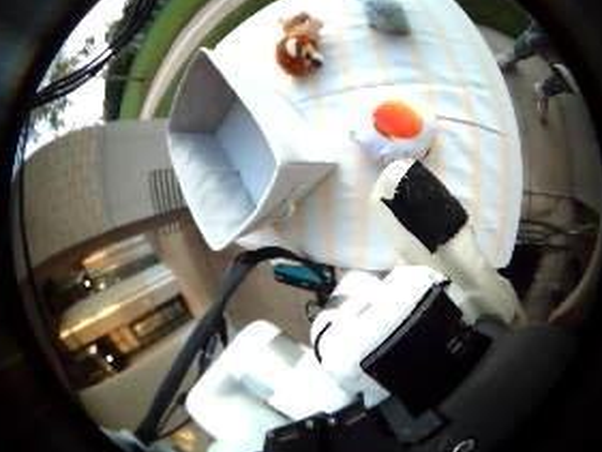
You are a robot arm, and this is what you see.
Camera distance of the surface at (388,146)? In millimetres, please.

Its depth is about 168 millimetres.

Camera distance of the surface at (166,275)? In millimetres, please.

Its depth is about 4473 millimetres.

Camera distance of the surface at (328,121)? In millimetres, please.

Its depth is about 251 millimetres.

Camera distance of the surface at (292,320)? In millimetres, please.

Its depth is about 1868 millimetres.

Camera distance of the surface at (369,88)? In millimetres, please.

Its depth is about 196 millimetres.

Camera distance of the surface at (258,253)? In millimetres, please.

Its depth is about 311 millimetres.

